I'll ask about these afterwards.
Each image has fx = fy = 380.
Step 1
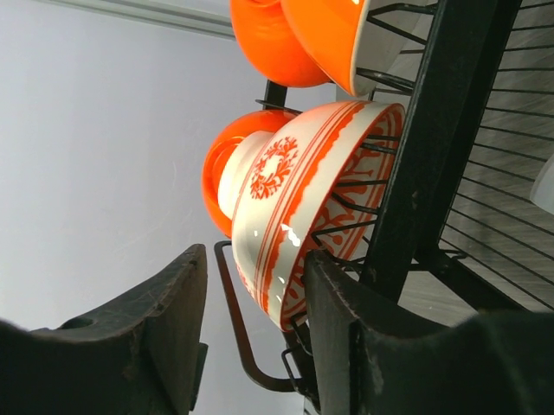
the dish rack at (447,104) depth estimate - 12.1 cm
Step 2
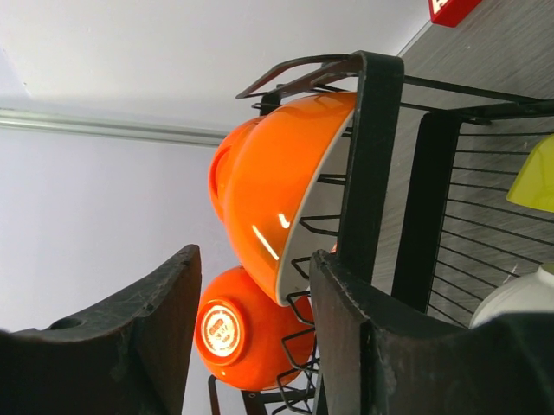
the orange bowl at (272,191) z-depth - 16.1 cm
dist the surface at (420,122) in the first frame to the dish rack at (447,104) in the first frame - 1.0 cm
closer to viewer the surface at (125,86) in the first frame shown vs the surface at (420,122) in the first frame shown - the surface at (420,122) in the first frame shown
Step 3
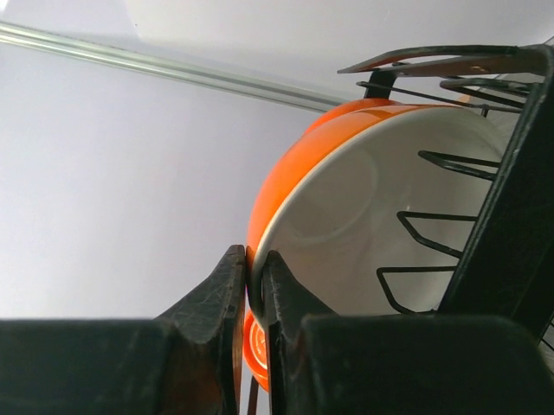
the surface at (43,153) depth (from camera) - 73.4 cm
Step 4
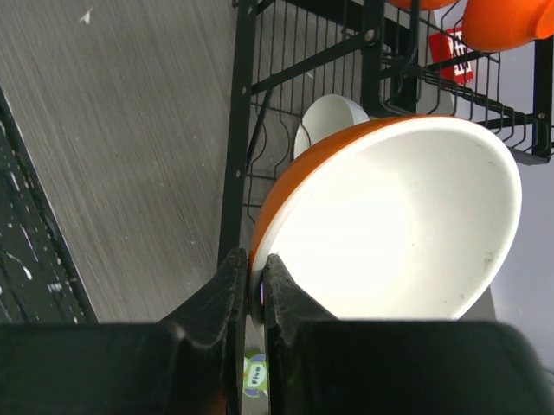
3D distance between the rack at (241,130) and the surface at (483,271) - 30.5 cm
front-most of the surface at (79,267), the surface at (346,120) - the surface at (79,267)
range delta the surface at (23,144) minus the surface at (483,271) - 18.5 cm
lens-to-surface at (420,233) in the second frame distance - 42.2 cm
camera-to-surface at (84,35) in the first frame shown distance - 67.9 cm
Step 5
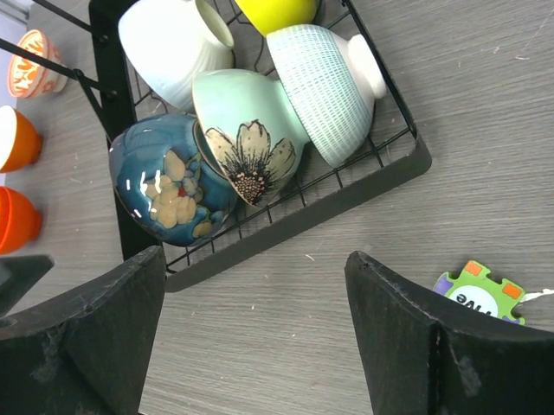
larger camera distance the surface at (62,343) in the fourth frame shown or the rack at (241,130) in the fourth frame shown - the rack at (241,130) in the fourth frame shown
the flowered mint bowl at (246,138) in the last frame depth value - 25.7 cm
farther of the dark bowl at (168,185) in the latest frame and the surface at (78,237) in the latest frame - the surface at (78,237) in the latest frame
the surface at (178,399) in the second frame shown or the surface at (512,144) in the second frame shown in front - the surface at (178,399) in the second frame shown
